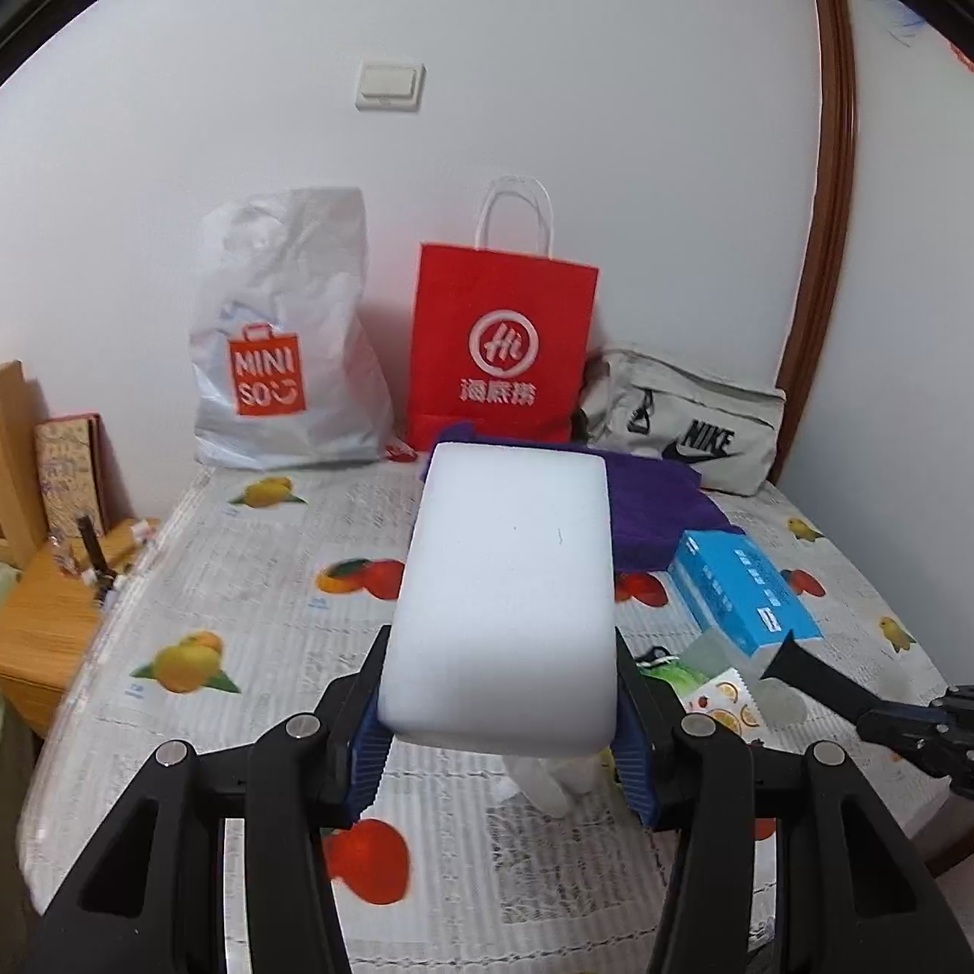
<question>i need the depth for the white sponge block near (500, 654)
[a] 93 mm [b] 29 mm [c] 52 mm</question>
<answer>a</answer>
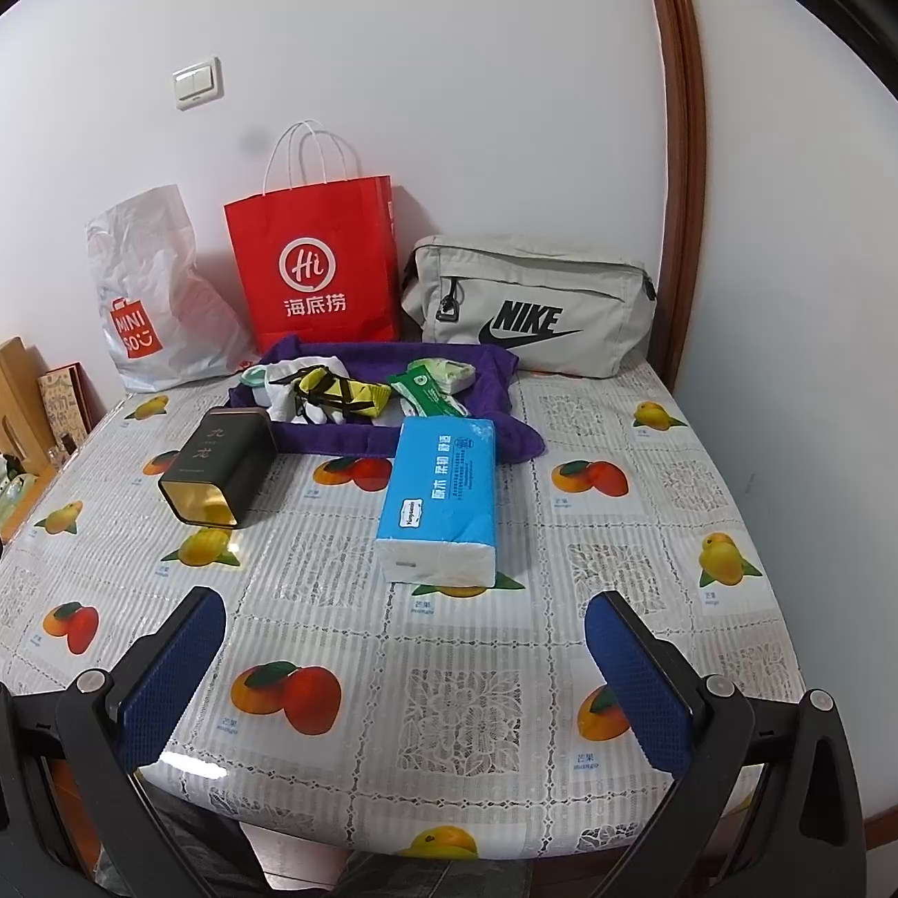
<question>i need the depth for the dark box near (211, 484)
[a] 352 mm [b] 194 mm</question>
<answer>a</answer>
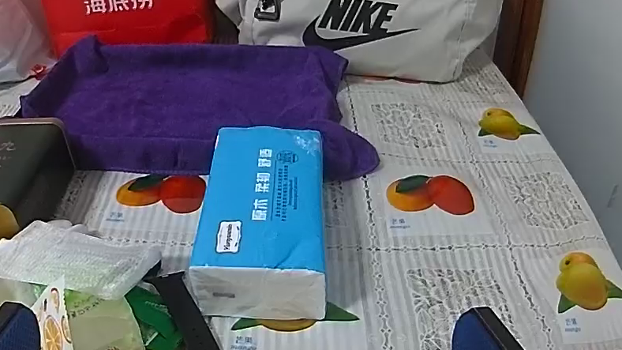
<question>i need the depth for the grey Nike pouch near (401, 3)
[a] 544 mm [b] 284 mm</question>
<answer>a</answer>
